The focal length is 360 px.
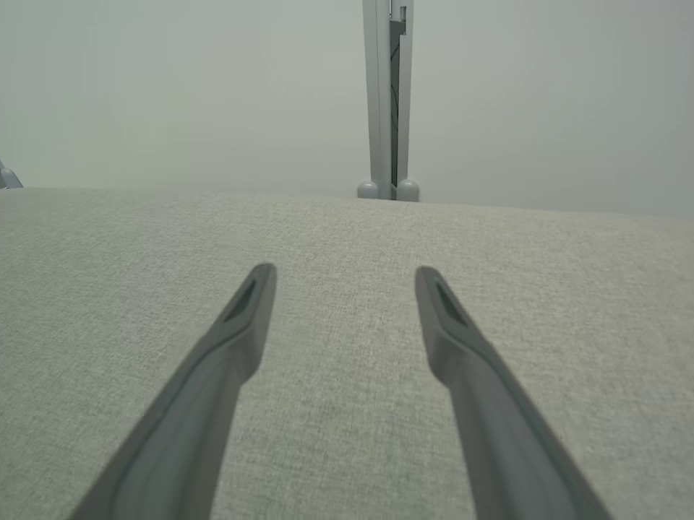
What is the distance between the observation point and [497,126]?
51.7 cm

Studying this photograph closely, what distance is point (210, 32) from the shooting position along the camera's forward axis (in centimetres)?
53.1

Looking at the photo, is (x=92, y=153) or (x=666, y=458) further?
(x=92, y=153)

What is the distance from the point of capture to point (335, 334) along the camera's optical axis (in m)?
0.20

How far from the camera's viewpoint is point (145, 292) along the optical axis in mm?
235

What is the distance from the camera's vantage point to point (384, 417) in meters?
0.16

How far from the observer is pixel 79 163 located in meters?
0.78

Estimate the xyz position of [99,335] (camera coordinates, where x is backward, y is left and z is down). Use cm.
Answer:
(-20.7, 14.6, 4.5)

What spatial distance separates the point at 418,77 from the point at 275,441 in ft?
1.68

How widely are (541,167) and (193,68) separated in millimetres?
578

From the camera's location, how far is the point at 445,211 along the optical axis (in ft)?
1.03

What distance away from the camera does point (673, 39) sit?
398 millimetres

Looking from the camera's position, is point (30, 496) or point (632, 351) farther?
point (632, 351)

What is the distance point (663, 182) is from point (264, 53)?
0.62 m

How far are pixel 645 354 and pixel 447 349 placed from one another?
6.34 inches

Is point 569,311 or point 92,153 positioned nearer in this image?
point 569,311

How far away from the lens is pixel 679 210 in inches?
20.22

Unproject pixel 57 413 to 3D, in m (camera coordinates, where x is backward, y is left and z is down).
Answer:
(-0.169, 0.142, 0.075)

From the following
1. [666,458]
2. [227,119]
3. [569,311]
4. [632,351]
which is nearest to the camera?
[666,458]

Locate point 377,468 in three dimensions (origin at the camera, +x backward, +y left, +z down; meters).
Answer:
(-0.143, -0.012, 0.084)

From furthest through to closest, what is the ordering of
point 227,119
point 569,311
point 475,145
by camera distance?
point 227,119
point 475,145
point 569,311

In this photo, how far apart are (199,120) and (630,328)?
674 mm

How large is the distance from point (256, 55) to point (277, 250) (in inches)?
16.42
